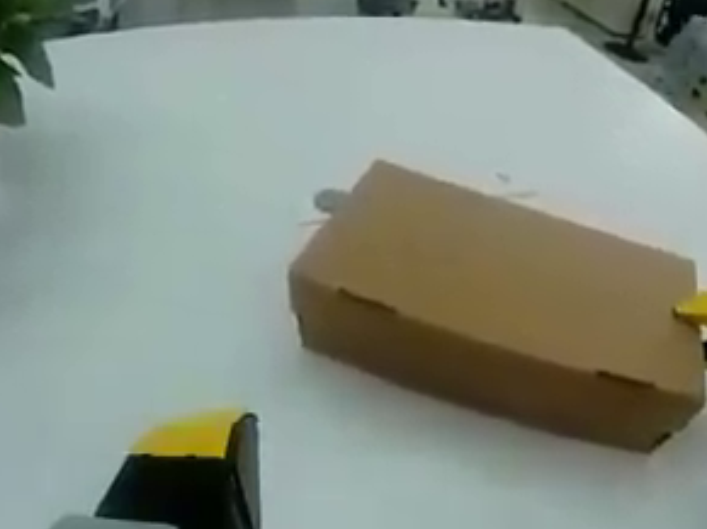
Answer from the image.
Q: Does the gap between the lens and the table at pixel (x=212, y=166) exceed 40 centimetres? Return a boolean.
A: True
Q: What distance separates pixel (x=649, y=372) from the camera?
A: 29.0 centimetres.
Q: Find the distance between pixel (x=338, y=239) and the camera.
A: 37.6 centimetres, roughly.
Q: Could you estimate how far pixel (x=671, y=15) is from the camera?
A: That's 297.8 centimetres.
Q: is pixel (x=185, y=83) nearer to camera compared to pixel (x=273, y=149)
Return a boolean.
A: False
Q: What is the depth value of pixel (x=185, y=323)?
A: I'd say 42.5 centimetres.
